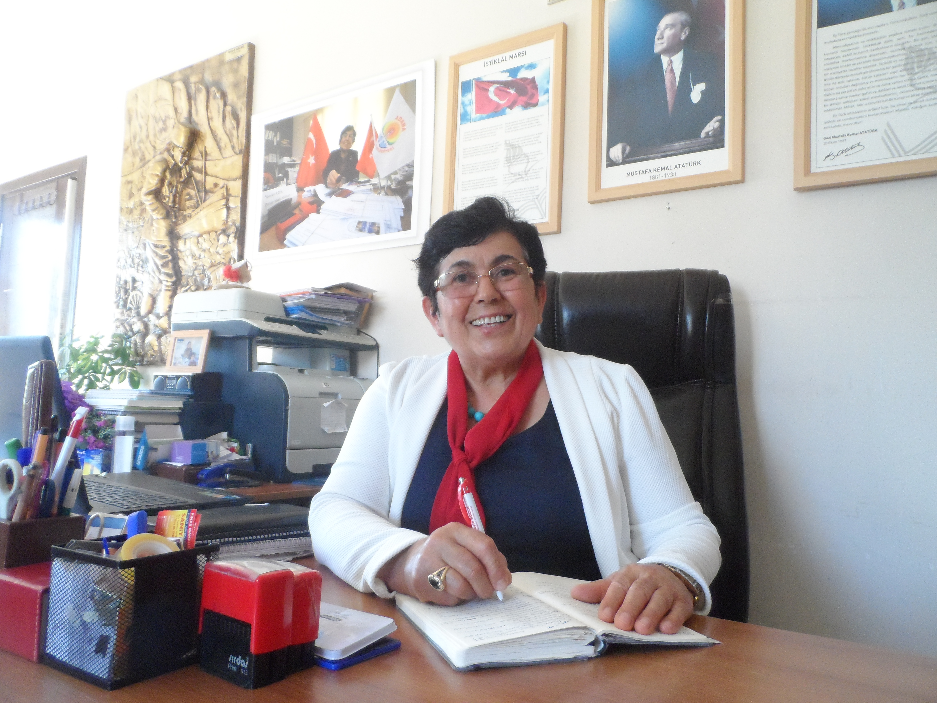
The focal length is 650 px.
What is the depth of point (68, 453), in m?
0.66
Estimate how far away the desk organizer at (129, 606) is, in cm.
62.2
